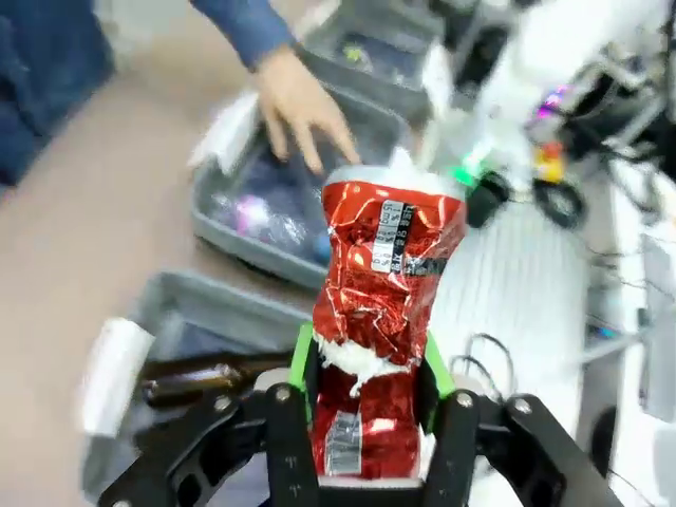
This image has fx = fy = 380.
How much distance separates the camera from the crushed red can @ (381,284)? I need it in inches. roughly 4.6 inches
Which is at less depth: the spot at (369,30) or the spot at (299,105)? the spot at (299,105)
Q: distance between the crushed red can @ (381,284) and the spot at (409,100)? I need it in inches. roughly 21.5 inches
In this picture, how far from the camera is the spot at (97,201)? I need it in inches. roughly 19.6 inches
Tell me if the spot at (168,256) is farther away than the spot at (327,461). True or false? true
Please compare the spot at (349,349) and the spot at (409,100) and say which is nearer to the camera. the spot at (349,349)
